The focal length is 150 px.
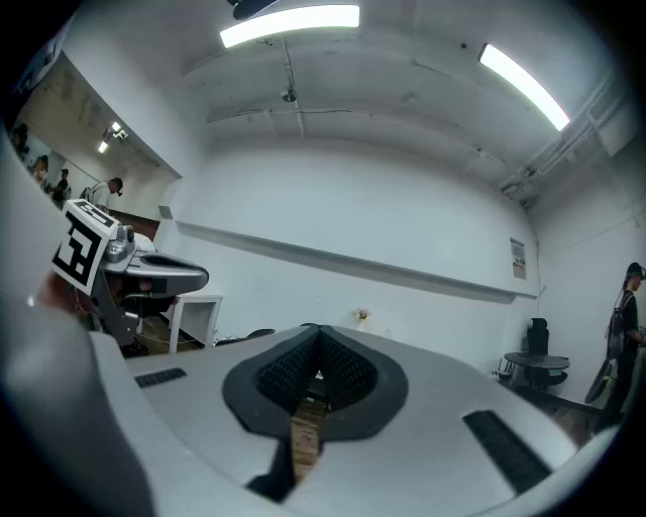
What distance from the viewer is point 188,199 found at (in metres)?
1.80

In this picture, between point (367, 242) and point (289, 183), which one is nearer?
point (367, 242)

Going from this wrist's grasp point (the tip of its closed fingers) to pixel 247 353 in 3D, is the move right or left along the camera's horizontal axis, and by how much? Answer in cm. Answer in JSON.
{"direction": "left", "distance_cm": 3.1}

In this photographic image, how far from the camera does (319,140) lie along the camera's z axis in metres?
1.89

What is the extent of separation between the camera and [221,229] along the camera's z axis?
159.9 cm

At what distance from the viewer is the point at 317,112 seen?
61.36 inches

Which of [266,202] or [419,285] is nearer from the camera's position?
[419,285]

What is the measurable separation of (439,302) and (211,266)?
2.71m

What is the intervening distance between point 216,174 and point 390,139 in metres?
2.56

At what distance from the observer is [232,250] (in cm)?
169.5

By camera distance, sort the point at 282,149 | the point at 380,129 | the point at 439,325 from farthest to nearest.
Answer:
1. the point at 282,149
2. the point at 380,129
3. the point at 439,325

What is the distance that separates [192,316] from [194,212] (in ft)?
4.55

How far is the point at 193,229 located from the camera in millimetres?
1803

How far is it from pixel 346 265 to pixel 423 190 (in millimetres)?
1319

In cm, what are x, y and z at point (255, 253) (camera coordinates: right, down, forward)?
(-76.0, 0.1, 166.4)

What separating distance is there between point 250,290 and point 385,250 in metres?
1.46

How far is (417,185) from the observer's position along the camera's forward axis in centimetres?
159.8

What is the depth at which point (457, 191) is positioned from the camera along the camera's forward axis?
5.097 ft

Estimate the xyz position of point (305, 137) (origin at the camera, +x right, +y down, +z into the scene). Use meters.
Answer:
(-0.249, -1.713, 1.926)

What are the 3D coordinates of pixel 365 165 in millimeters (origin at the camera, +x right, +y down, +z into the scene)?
(546, -1111, 1713)

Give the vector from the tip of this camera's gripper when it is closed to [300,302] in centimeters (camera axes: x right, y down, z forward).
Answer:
(-21.5, 43.9, 138.4)

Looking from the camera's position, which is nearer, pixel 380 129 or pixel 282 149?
pixel 380 129

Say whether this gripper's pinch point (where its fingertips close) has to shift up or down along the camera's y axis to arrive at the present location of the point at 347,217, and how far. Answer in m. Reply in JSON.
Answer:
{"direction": "up", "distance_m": 0.426}

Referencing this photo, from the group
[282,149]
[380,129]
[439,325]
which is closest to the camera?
[439,325]

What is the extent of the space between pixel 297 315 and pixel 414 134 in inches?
102.33

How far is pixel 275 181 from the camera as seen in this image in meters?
1.73

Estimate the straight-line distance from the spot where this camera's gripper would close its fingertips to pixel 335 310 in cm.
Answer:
144.1
